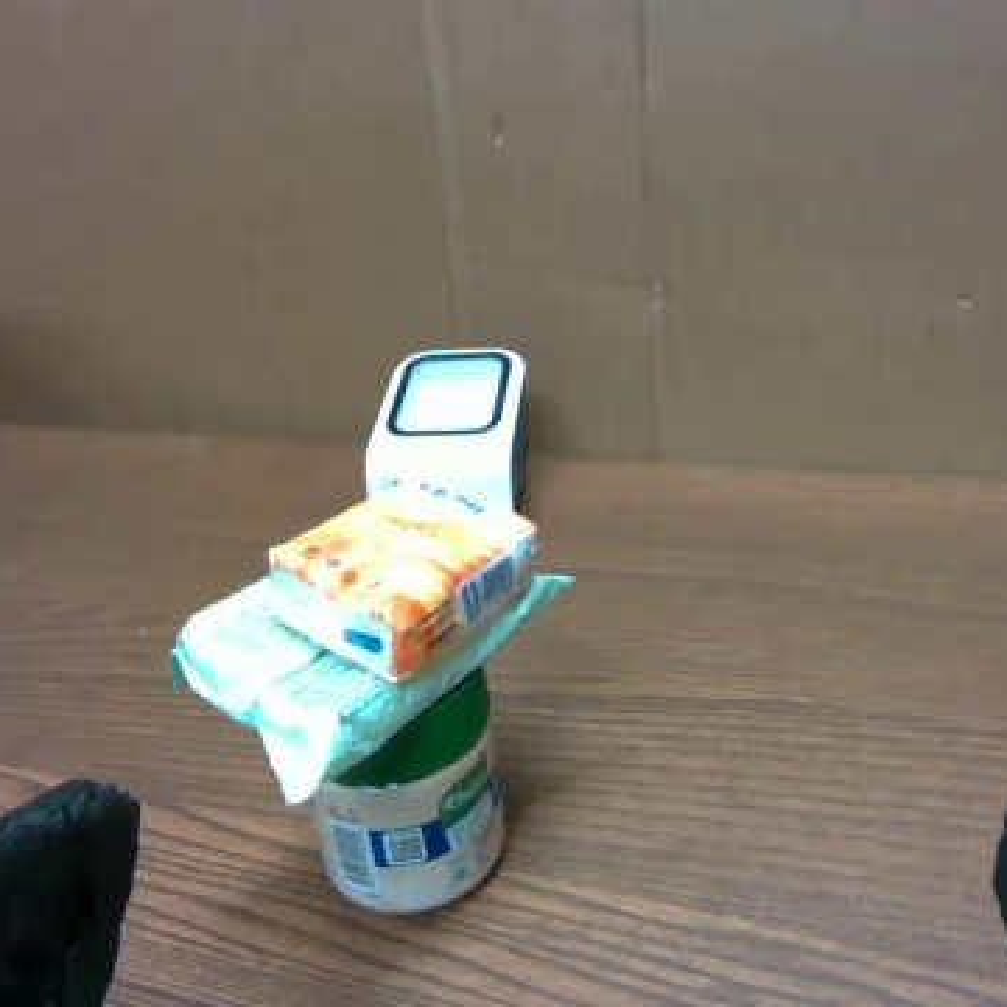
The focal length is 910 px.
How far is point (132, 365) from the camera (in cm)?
79.3
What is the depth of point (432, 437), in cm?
55.1
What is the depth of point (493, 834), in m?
0.32
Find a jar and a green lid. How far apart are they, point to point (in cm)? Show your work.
Jar: pixel (412, 829), depth ≈ 29.3 cm
Green lid: pixel (443, 731), depth ≈ 28.9 cm
Difference across the image ≈ 3.5 cm
Depth difference = 29.3 - 28.9 = 0.4 cm
Straight-line distance = sqrt(difference across the image^2 + depth difference^2) = sqrt(3.5^2 + 0.4^2) = 3.5 cm
